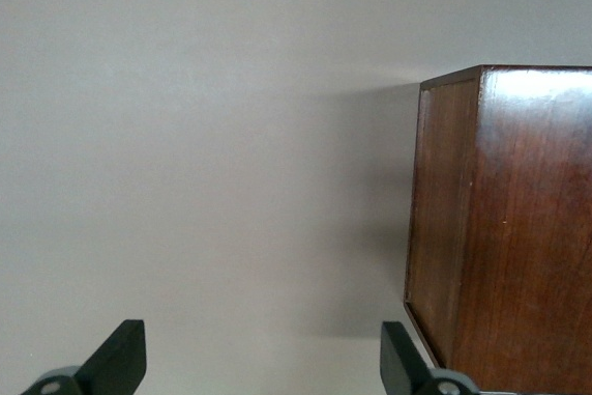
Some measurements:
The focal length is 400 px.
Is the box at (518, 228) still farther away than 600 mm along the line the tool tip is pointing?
No

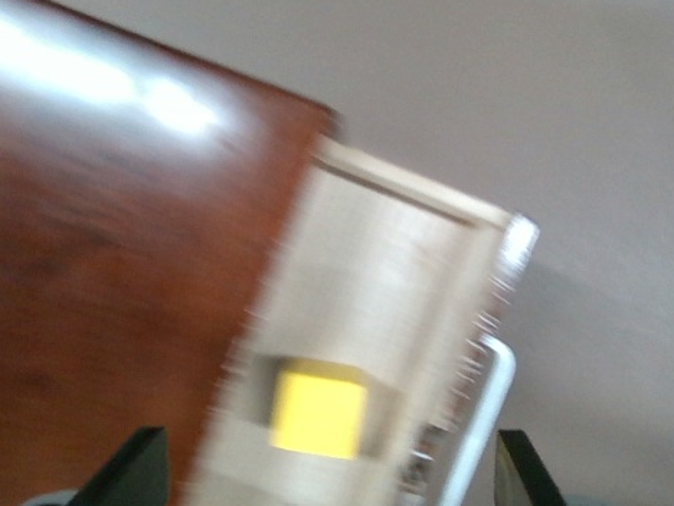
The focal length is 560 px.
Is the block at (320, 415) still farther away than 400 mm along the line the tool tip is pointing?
No

